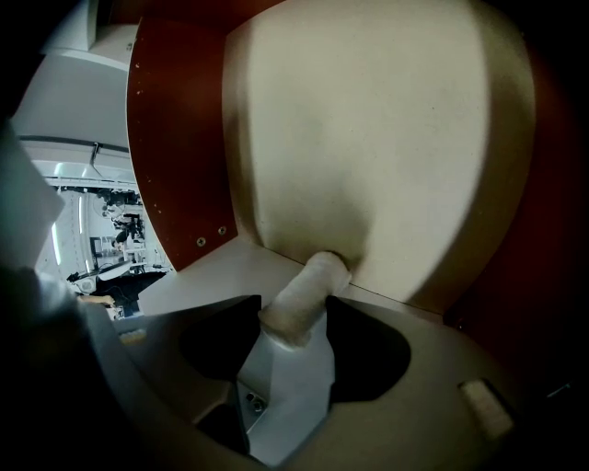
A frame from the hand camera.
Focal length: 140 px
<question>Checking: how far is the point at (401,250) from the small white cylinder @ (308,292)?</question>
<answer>It comes to 8.0 centimetres.</answer>
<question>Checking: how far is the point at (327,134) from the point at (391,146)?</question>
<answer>It comes to 4.4 centimetres.</answer>
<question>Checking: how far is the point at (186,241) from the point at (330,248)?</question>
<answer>It comes to 16.1 centimetres.</answer>
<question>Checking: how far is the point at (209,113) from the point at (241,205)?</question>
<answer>It comes to 11.4 centimetres.</answer>
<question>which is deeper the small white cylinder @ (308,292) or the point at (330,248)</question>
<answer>The point at (330,248) is the more distant one.</answer>
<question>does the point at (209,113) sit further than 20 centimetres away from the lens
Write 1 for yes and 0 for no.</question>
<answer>0</answer>
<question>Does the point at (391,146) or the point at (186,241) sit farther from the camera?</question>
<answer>Looks like the point at (186,241).</answer>
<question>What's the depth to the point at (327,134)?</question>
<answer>8.7 centimetres.</answer>
